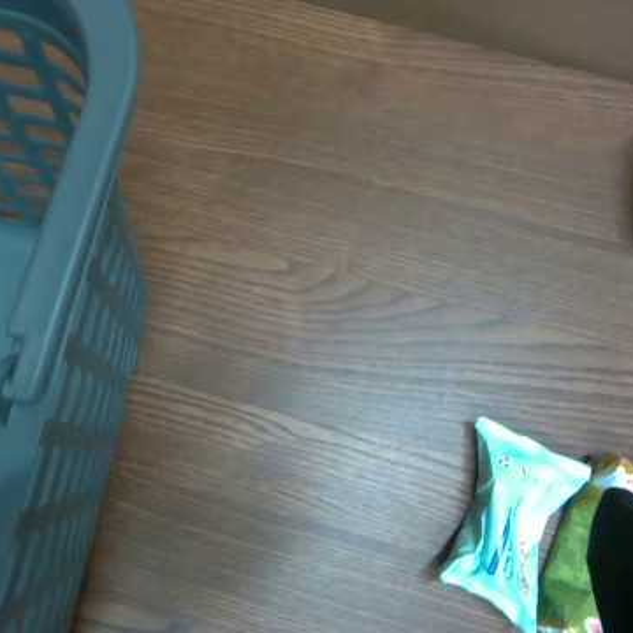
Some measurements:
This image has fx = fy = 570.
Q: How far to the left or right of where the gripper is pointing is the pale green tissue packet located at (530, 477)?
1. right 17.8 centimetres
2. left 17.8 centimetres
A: 1
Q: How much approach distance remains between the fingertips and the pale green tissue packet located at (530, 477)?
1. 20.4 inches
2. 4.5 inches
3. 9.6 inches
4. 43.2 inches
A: 3
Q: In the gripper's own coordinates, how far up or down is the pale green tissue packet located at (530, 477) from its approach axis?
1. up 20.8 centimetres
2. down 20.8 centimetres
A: 2
